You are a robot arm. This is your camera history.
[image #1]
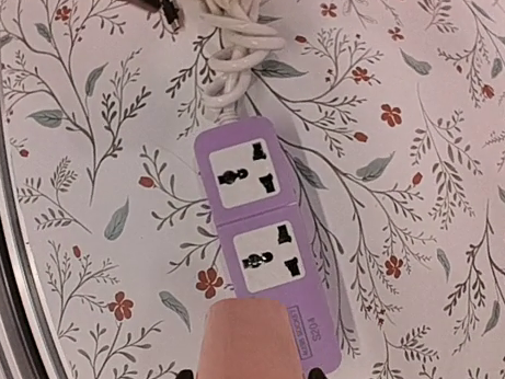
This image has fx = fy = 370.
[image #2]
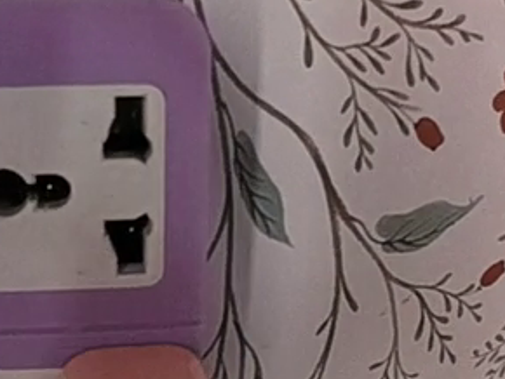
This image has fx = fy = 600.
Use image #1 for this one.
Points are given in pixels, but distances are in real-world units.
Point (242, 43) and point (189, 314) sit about 17 centimetres from each other.
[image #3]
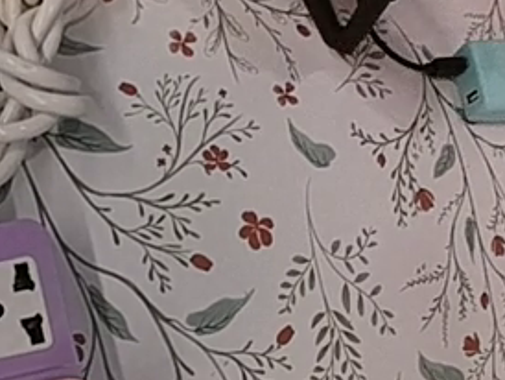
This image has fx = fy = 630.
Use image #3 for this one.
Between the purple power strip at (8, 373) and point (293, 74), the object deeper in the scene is point (293, 74).
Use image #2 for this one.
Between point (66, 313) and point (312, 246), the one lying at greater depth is point (312, 246).
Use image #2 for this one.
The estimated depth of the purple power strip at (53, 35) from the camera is 8 centimetres.
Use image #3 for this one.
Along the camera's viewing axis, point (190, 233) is 27 centimetres out.
